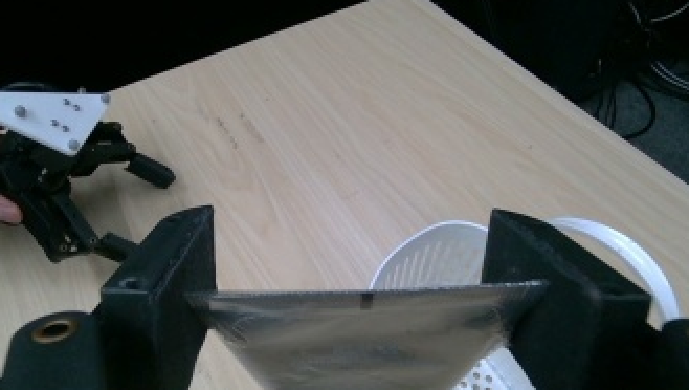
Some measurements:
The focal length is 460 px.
Of the point at [407, 267] and the grey pouch at [365, 357], the camera is farther from the point at [407, 267].
Of the point at [38, 342] and the point at [164, 149], the camera is farther from the point at [164, 149].
Of the point at [465, 1] and the point at [202, 229], the camera is farther from the point at [465, 1].
Of the point at [514, 384] and the point at [267, 40], the camera is farther from the point at [267, 40].
The distance of the grey pouch at [365, 357] from the point at [164, 149] is about 42.2 cm.
From the point at [202, 229] to the point at [38, 342] it is 3.7 cm.
